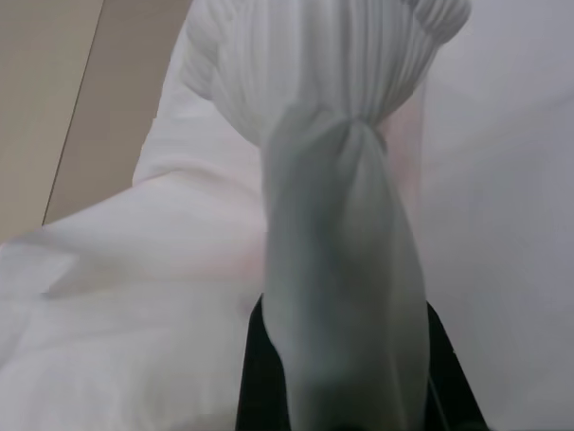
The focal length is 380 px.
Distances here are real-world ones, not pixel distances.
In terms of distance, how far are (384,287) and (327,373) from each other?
0.065 feet

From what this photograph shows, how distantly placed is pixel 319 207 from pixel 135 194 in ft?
0.411

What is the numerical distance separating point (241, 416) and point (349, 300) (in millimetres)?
28

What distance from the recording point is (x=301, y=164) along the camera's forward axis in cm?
7.6

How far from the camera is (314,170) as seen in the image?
0.075 meters

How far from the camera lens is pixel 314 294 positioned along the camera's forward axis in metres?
0.071

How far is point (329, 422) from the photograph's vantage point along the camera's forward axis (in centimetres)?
6.6

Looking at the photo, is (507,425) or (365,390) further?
(507,425)

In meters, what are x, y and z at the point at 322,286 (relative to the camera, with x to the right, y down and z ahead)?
(0.007, 0.014, 0.071)

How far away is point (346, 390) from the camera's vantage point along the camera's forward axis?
0.221 ft

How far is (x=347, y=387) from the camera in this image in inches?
2.65

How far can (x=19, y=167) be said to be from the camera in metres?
0.267

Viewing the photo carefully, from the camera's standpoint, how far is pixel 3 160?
0.278 meters

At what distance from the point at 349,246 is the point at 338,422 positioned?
0.032m

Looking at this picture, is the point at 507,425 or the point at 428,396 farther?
the point at 507,425

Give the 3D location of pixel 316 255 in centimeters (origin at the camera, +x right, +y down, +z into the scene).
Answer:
(0.6, 0.8, 7.2)

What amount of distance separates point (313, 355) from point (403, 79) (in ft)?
0.203

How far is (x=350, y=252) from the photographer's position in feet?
0.239

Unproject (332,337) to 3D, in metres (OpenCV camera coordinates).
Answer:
(0.009, 0.023, 0.069)

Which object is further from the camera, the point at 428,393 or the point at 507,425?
the point at 507,425
